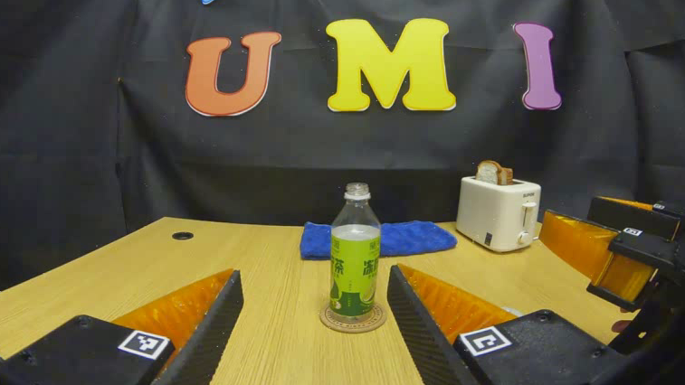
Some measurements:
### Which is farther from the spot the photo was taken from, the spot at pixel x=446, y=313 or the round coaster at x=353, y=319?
The round coaster at x=353, y=319

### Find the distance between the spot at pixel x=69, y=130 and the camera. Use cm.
49.9 cm

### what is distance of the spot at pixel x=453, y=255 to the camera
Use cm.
53.1 cm

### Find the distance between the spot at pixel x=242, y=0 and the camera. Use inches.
26.3 in

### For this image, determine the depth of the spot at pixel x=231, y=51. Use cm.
68.0 cm

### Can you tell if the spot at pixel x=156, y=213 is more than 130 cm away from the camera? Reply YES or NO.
NO

